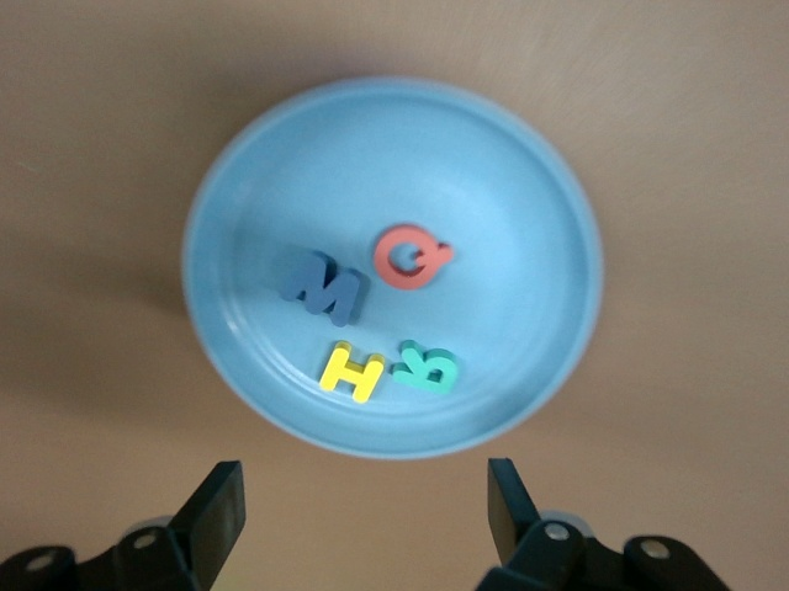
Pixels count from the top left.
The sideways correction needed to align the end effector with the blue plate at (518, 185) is 7 centimetres to the right.
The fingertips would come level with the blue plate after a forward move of 6 centimetres.
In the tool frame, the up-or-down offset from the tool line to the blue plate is 10 centimetres up.
